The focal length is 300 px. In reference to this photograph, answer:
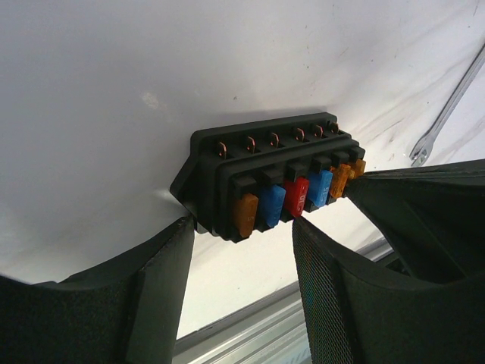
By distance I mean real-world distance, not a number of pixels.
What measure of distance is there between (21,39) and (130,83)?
0.105 ft

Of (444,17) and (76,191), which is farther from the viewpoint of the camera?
(444,17)

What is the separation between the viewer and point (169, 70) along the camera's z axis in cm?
11.3

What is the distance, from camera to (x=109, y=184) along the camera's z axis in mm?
118

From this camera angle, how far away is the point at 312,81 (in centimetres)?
16.3

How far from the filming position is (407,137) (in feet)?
0.89

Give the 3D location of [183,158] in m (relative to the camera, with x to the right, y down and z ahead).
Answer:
(-0.027, -0.011, 0.134)

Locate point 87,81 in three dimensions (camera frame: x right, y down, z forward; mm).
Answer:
(-52, -34, 98)

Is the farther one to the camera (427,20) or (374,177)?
(427,20)

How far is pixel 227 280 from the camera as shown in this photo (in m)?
0.20

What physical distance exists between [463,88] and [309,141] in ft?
0.80

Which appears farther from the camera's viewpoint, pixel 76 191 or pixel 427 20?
pixel 427 20

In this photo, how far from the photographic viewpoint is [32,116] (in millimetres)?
93

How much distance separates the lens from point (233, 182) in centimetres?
11.9

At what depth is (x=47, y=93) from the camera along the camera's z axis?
93 millimetres

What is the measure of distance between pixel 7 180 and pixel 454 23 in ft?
1.00

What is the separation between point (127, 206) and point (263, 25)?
9.8cm
